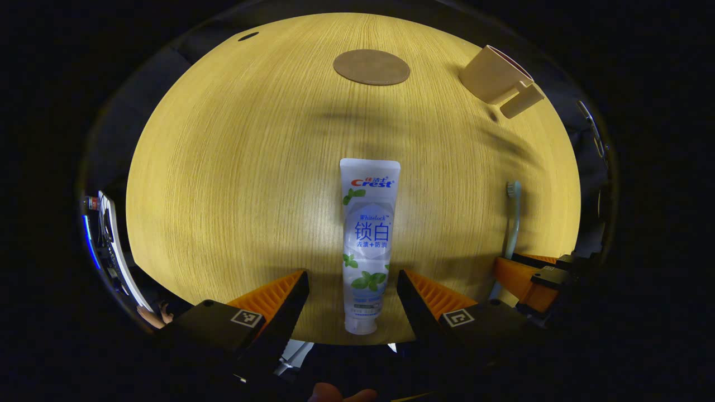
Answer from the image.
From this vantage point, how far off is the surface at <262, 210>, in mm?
approximately 146 millimeters
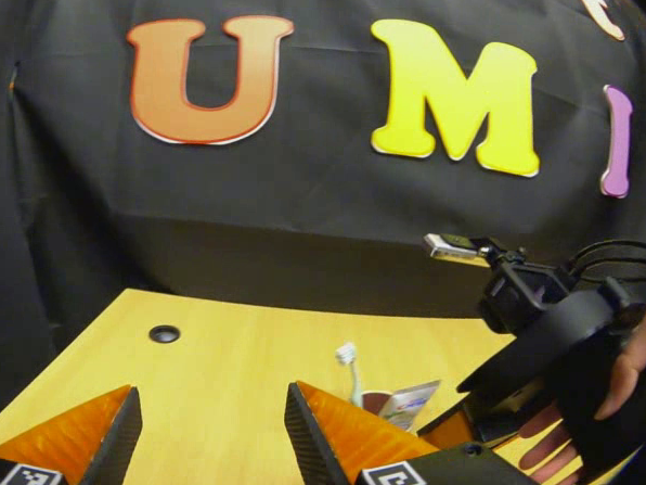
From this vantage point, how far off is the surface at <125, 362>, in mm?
approximately 421 millimeters
